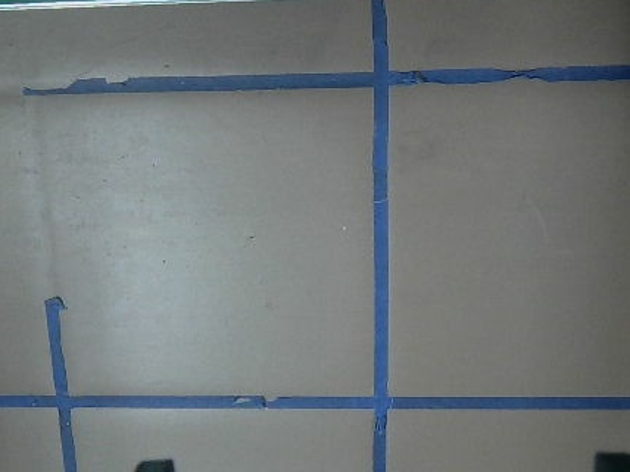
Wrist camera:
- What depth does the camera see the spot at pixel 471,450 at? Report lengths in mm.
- About 523 millimeters.
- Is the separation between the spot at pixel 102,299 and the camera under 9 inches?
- no
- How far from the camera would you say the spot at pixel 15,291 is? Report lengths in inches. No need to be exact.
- The depth is 20 inches.
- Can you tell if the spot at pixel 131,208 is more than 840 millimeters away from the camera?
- no
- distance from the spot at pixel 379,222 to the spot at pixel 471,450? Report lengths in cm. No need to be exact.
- Roughly 19 centimeters in a straight line.
